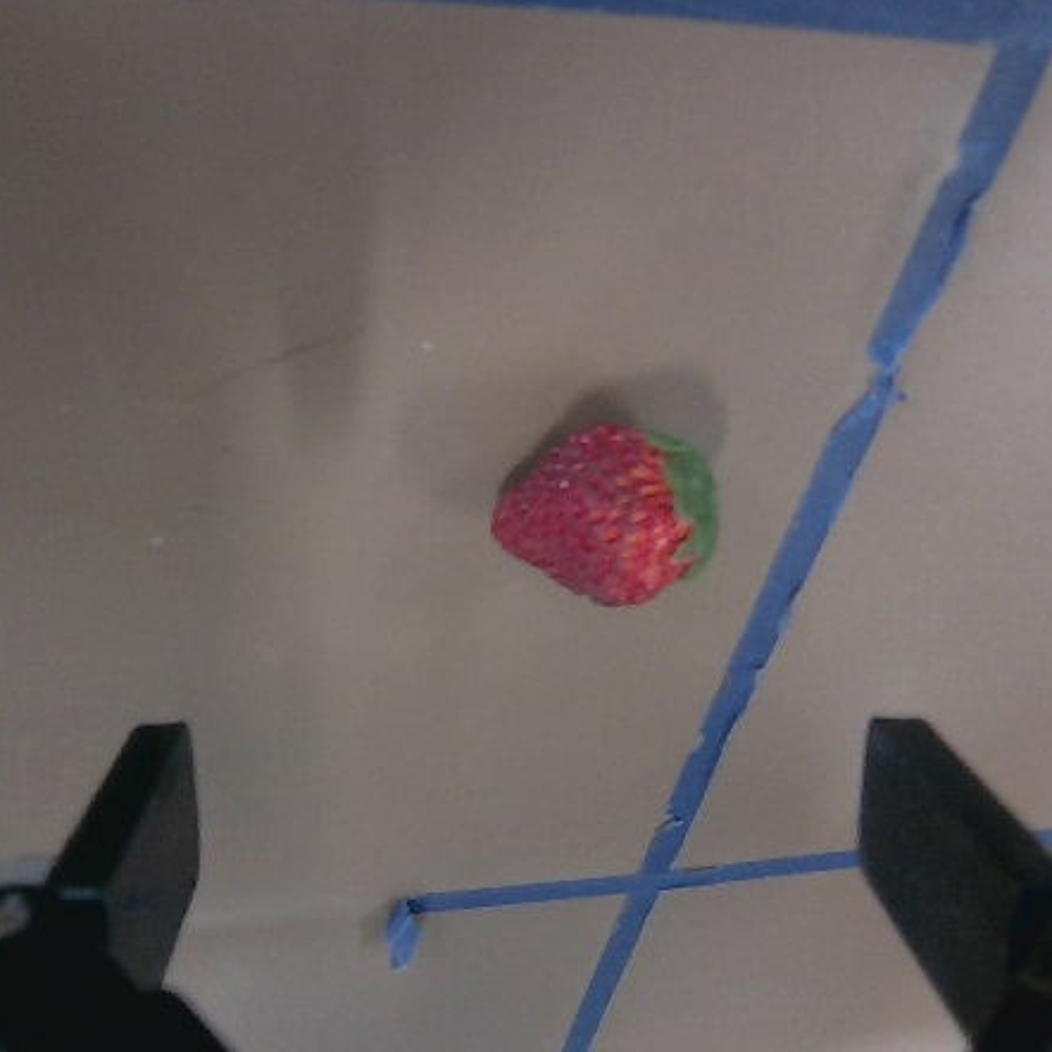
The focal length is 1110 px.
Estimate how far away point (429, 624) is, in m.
0.228
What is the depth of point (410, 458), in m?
0.199
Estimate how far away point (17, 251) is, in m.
0.161
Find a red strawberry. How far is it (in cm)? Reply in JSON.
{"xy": [612, 515], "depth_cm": 18.3}
